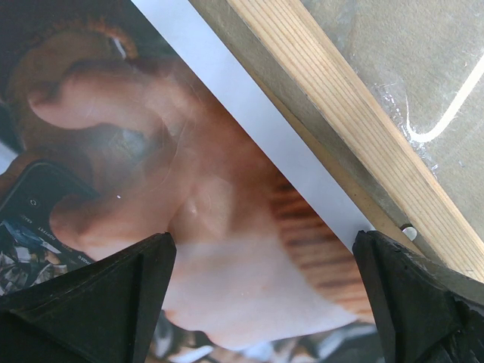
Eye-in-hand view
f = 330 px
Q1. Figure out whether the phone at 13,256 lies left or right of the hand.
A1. Left

